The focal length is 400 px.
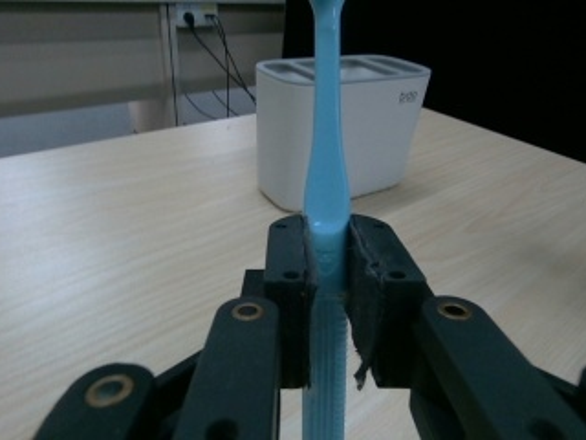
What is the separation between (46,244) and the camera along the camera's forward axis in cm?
28.7

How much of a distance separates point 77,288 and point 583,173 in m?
0.535

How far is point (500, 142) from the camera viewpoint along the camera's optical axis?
537mm

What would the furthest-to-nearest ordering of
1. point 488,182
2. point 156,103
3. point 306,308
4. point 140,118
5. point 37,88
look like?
point 140,118
point 156,103
point 37,88
point 488,182
point 306,308

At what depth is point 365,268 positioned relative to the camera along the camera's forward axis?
7.8 cm

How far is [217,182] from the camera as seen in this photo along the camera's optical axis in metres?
0.385

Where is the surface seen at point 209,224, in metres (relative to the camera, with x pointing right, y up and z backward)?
(-0.067, -0.004, -0.322)

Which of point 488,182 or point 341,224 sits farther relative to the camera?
point 488,182

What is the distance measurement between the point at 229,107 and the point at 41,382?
2.344 m

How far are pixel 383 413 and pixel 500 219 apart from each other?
0.242m

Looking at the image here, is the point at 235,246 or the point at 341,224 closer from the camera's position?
the point at 341,224

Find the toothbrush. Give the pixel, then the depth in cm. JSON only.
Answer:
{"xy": [325, 175], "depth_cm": 8.7}

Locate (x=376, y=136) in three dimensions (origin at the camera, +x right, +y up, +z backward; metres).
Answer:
(0.072, 0.072, -0.342)

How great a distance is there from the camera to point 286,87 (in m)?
0.287

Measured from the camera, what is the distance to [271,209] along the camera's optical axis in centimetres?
34.9

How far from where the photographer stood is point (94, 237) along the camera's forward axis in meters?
0.298

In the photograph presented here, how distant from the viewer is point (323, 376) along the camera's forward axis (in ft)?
0.308

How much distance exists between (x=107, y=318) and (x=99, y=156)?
0.775 ft
